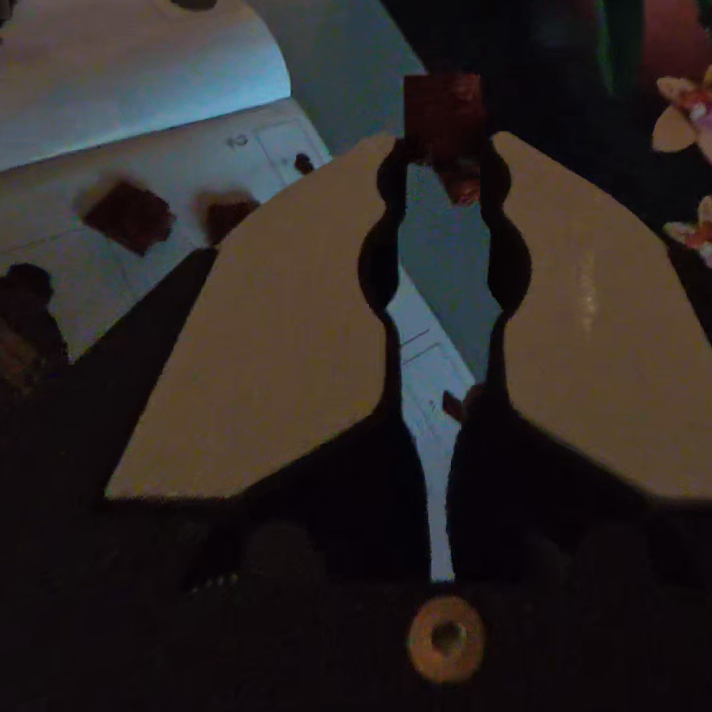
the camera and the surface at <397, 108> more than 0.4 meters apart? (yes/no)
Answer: No.
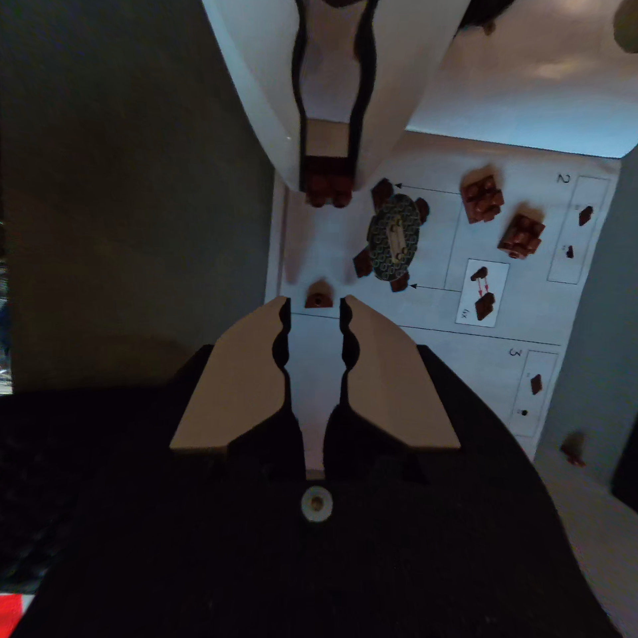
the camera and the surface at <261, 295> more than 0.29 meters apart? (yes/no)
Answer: No.
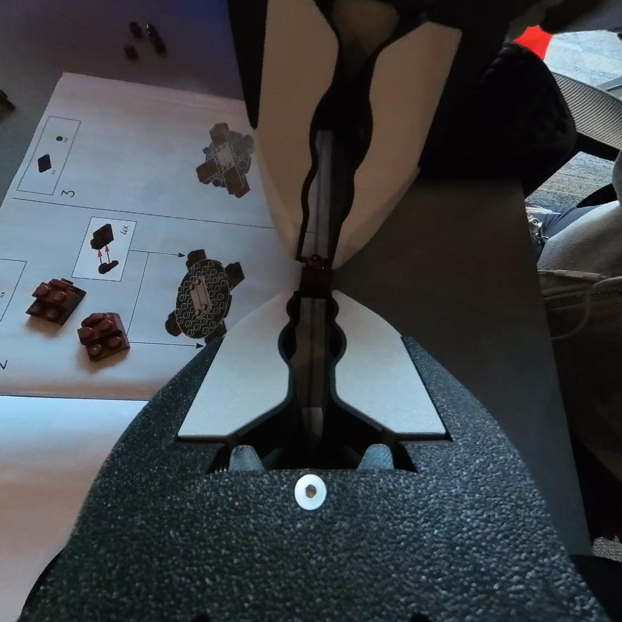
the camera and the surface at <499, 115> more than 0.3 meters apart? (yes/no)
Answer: No.
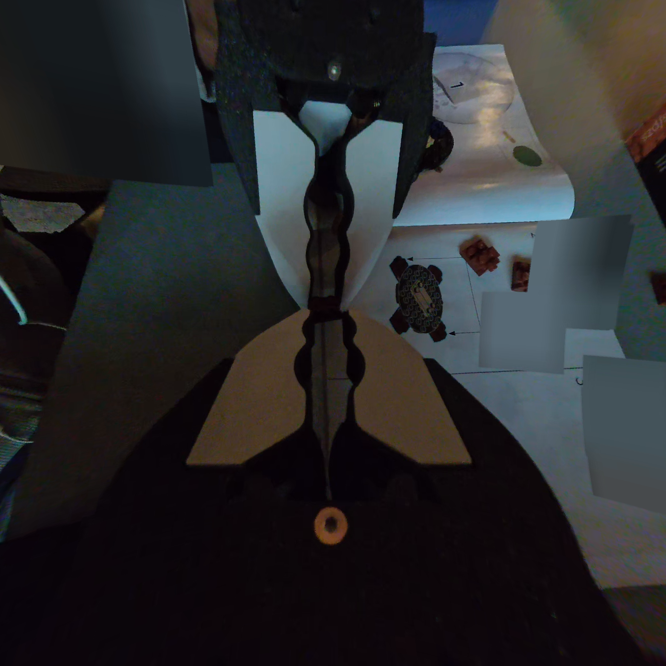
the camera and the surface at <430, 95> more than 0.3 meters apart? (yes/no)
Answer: No.
